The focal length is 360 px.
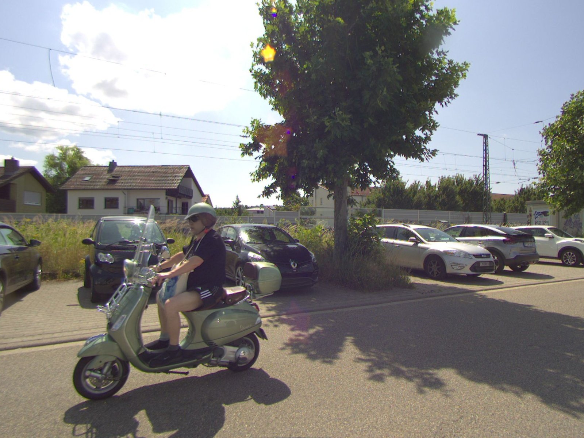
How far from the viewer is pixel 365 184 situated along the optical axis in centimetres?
922

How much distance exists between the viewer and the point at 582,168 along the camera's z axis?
53.3ft

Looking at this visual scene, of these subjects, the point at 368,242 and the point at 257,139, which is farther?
the point at 257,139

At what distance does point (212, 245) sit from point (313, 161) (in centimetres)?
473

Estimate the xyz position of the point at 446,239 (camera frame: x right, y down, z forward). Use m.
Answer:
(4.46, 0.59, 10.30)

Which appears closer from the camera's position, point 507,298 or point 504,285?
point 507,298

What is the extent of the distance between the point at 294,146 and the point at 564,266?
35.8 feet

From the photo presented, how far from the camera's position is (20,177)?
3452cm

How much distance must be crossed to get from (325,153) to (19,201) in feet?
122

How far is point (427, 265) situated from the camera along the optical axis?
1011 centimetres

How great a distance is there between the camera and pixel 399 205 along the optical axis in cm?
4386

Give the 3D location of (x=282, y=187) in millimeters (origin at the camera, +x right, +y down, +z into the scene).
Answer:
(-290, -941, 11250)

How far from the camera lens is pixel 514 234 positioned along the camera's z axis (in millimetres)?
11205

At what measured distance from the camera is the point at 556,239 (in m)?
14.4

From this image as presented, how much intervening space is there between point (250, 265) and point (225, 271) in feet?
0.86

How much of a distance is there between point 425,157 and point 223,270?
272 inches

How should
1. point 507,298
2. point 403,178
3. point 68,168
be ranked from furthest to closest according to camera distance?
point 68,168 → point 403,178 → point 507,298

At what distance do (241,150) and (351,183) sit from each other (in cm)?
323

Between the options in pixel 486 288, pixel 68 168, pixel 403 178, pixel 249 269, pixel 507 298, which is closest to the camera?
pixel 249 269

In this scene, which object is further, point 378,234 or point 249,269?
point 378,234

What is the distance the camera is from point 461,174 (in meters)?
51.3

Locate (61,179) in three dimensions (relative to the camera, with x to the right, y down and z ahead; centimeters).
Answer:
(-3169, -527, 5003)

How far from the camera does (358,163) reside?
9305 mm
